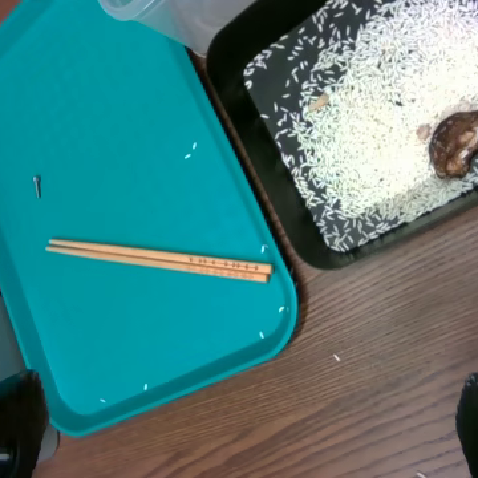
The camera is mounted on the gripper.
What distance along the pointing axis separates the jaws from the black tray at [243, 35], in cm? The black tray at [243, 35]: 27.2 cm.
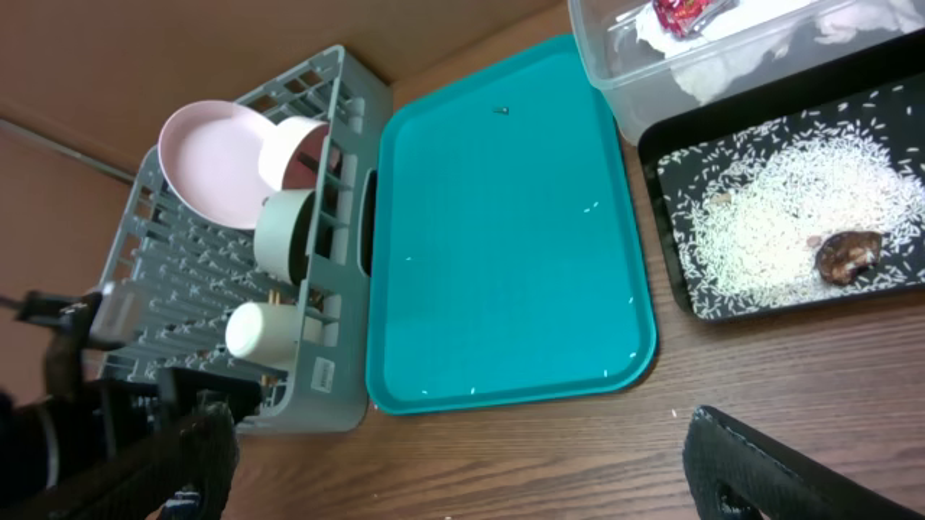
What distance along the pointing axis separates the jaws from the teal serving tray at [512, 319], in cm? The teal serving tray at [512, 319]: 32.6 cm.
